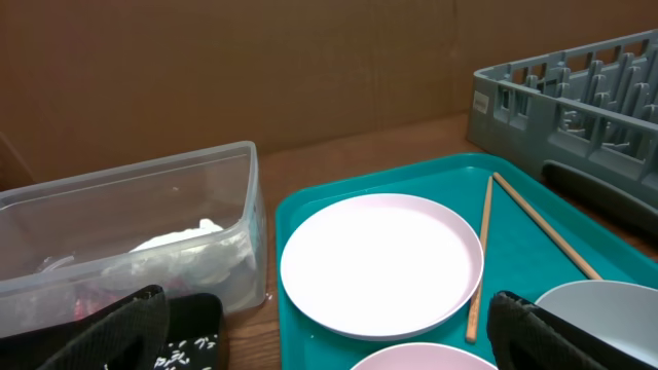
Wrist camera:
the bowl at (609, 307) alignment move from the gripper's centerline: Right: 18.7 cm, then down: 9.8 cm
sideways move to the small pinkish-white round plate at (382, 256): Right: 5.3 cm
fingertips to the bowl at (609, 307) along approach axis: 9.2 cm
